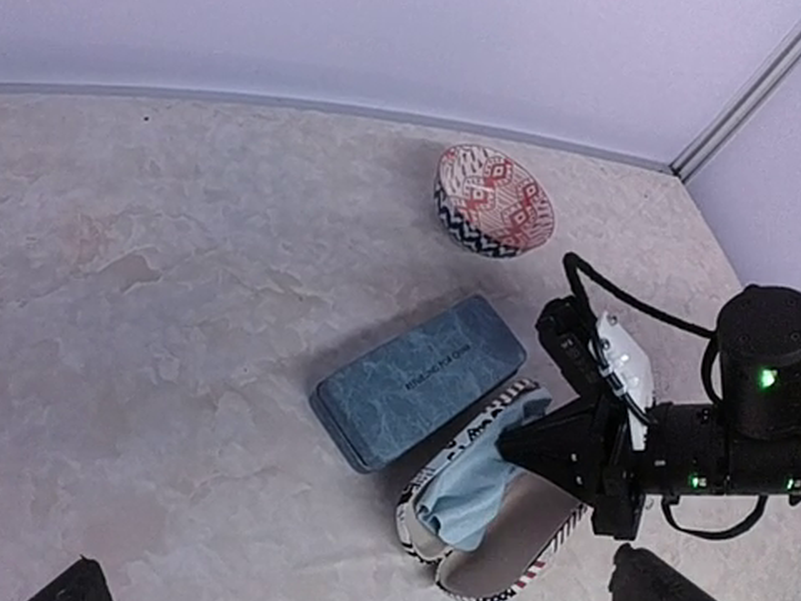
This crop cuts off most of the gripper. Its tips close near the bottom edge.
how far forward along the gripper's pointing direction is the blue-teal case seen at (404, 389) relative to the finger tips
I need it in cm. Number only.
25
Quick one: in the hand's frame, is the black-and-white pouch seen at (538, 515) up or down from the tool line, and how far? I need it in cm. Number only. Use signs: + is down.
20
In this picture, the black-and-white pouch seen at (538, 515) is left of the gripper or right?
right
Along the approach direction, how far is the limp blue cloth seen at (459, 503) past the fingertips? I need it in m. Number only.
0.20
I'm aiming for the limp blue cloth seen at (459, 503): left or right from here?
right
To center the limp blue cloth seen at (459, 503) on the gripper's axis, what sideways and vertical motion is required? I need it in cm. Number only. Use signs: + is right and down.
7, 18
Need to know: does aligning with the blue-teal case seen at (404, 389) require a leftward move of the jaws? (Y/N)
N
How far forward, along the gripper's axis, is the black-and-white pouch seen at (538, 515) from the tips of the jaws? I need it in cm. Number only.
20
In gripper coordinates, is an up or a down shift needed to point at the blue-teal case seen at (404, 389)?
down
